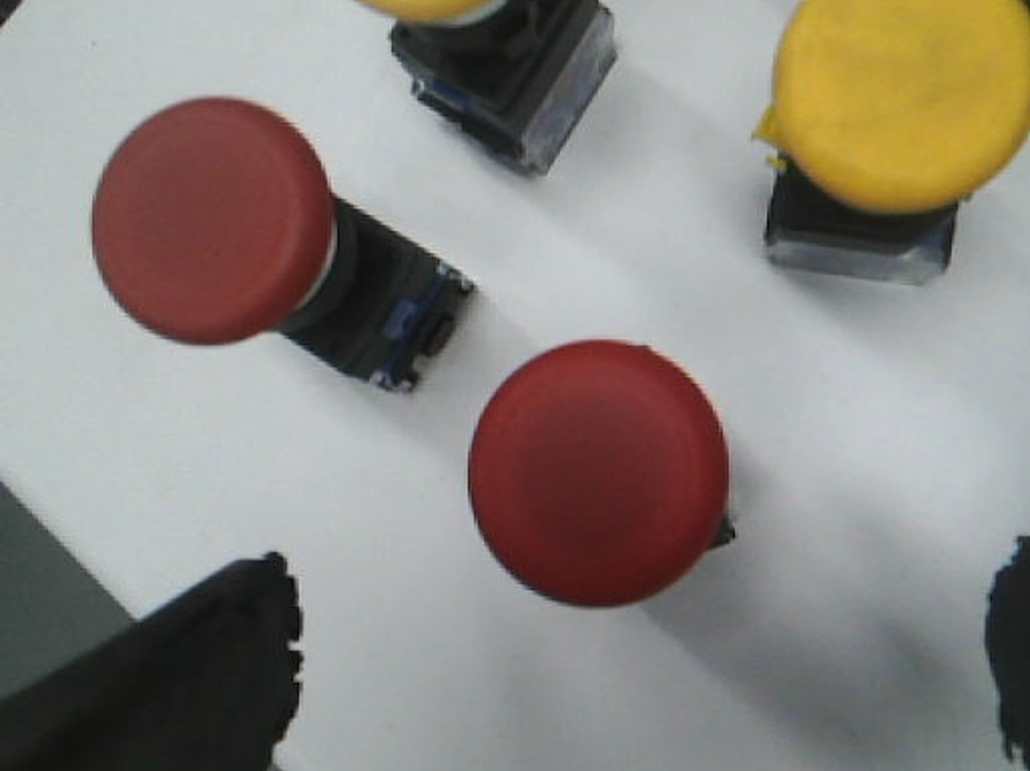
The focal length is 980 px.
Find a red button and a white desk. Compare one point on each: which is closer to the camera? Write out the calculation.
Red button: at (597, 470), depth ~ 13.9 cm
White desk: at (864, 617), depth ~ 20.4 cm
Comparison: 13.9 < 20.4
Closer: red button
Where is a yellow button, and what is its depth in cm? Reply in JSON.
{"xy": [908, 79], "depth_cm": 14.0}
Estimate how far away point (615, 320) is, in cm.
21.6
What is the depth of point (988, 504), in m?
0.20
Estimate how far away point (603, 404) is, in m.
0.14
